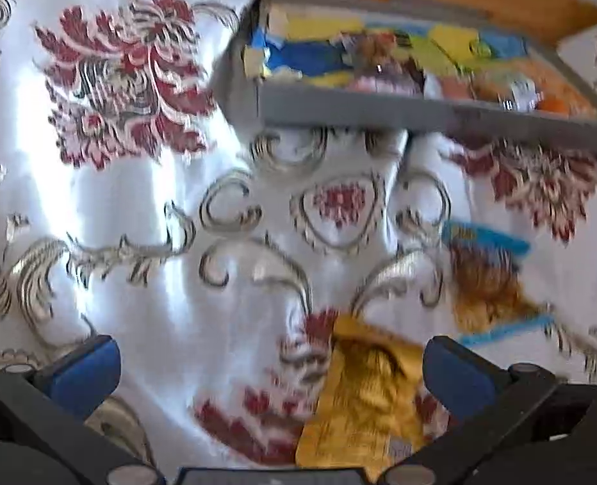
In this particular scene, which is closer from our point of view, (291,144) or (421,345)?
(421,345)

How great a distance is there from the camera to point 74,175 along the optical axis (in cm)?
26.8

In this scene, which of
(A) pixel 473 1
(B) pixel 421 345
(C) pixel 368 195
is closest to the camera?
(B) pixel 421 345

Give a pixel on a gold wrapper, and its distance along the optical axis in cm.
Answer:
(365, 402), 22.3 cm

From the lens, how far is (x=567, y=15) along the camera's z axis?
517 millimetres

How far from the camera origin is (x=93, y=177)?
0.277 metres

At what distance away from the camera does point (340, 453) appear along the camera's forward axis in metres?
0.198

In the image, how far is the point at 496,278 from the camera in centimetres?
30.2

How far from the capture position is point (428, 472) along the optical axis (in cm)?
6.3

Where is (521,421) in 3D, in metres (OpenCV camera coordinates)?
(0.040, 0.032, 0.074)

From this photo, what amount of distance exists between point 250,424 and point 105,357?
0.363 ft

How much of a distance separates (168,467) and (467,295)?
0.223m

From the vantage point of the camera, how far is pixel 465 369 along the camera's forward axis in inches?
4.38

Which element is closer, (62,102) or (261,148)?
(62,102)

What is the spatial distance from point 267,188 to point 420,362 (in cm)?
16.9

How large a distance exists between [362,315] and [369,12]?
41.0 centimetres

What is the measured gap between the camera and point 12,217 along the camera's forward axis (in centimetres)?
20.5

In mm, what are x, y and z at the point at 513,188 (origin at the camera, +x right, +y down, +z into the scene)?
(166, -40, 338)
